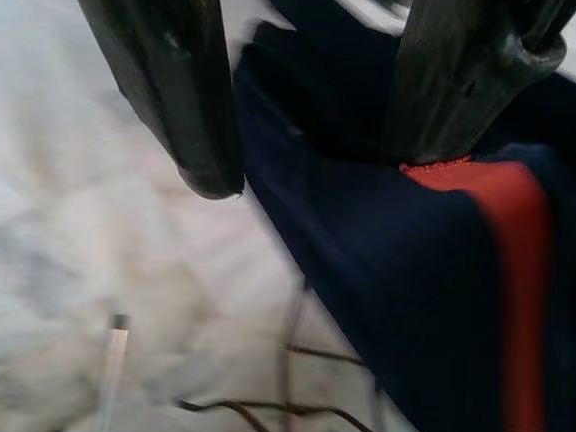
What distance separates the surface at (7,237) from the camera?
A: 75.6 cm
B: 127.6 cm
-> A: 75.6 cm
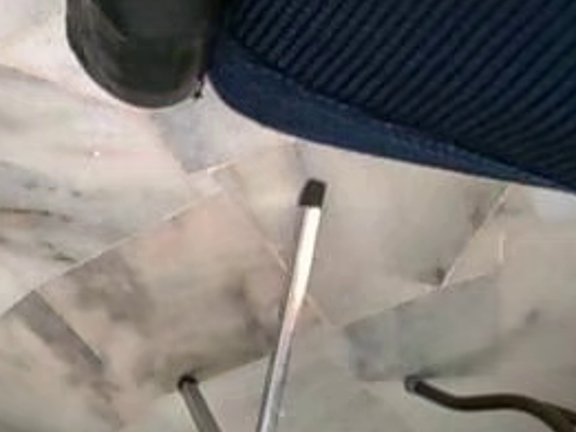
What distance separates the surface at (349,38) from the camera?
A: 2.1 cm
B: 4.0 cm
C: 13.8 cm
D: 7.4 cm
-> D: 7.4 cm
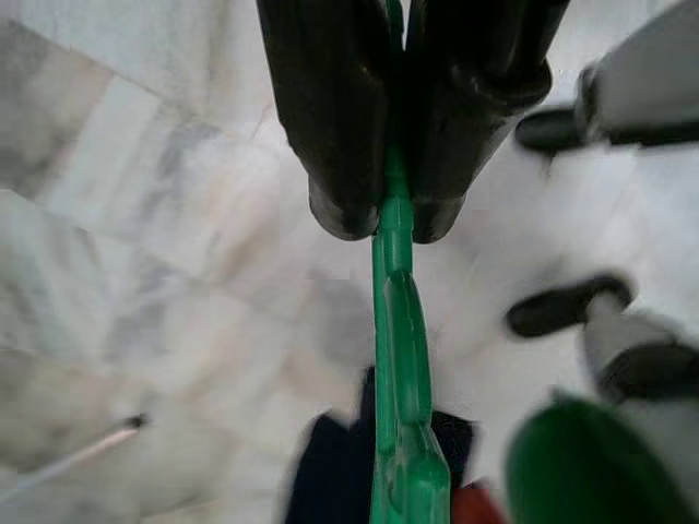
What distance separates the surface at (255,229) from the camera?
A: 114.0 cm
B: 77.1 cm
-> B: 77.1 cm
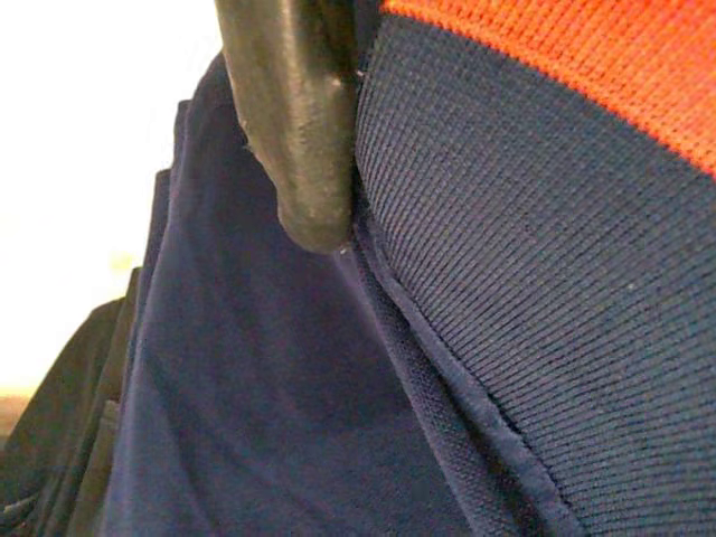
What distance separates the surface at (327,248) from the camera?
A: 31.1 cm
B: 8.5 cm
C: 16.2 cm
-> B: 8.5 cm
